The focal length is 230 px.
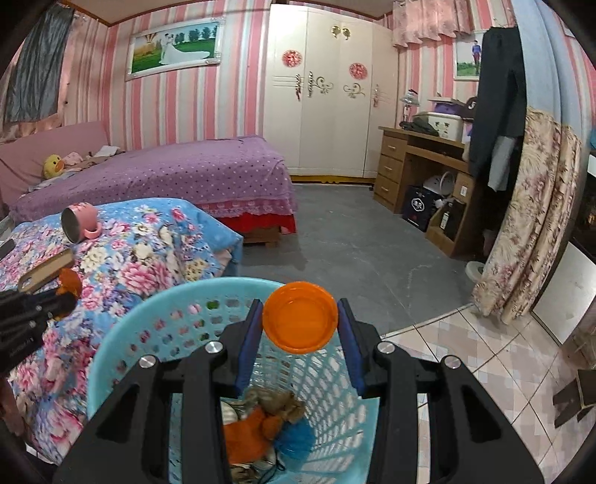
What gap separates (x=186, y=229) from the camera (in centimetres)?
41.8

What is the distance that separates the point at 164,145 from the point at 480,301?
123.72 inches

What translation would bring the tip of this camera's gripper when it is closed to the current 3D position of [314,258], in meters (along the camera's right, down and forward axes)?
(0.082, 0.038, 1.087)

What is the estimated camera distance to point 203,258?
0.416 m

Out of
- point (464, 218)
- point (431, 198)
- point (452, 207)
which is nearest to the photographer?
point (464, 218)

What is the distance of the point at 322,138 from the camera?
2.306m

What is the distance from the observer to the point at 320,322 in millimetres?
113

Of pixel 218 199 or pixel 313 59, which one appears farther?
pixel 313 59

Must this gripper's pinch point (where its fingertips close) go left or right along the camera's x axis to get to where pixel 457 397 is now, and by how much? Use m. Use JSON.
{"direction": "right", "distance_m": 0.047}

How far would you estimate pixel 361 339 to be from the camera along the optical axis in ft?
0.275

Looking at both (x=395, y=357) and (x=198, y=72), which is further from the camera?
(x=198, y=72)

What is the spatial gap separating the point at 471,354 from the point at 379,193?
173.0cm

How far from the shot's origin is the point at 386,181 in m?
1.967

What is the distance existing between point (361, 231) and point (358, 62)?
1996 millimetres

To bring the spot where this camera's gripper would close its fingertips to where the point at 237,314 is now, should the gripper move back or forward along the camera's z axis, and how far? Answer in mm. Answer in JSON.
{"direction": "forward", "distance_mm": 126}

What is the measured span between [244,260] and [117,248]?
89.1 cm

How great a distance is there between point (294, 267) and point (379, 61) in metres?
2.586

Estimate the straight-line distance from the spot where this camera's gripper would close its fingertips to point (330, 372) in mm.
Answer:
139

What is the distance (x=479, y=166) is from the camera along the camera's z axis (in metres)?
0.869

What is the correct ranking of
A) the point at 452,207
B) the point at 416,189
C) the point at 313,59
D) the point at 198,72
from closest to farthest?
the point at 452,207
the point at 416,189
the point at 313,59
the point at 198,72

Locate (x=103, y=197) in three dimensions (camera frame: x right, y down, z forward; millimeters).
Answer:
(-987, -240, 833)

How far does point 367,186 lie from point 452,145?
1451 mm

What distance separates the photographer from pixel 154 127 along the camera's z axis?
225.6cm

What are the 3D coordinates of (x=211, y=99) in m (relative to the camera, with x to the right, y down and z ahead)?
(-1.089, -1.806, 2.296)

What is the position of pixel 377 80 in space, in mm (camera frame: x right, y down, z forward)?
(912, -1897, 2052)

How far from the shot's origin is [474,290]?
81.8 cm

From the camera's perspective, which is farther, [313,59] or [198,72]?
[198,72]
